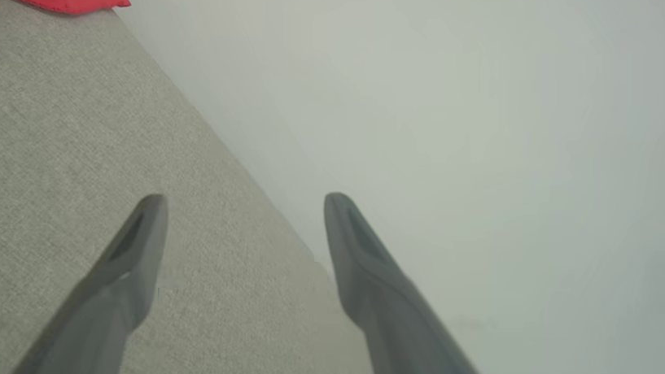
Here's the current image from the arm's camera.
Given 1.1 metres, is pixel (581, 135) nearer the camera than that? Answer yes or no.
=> Yes
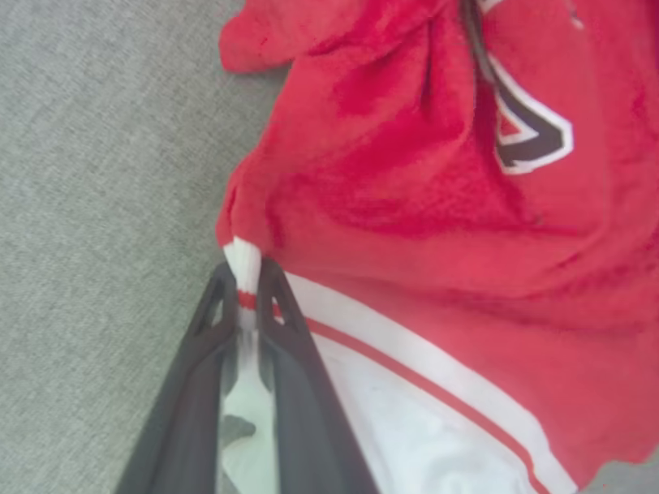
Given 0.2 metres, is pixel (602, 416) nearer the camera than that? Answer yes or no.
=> Yes
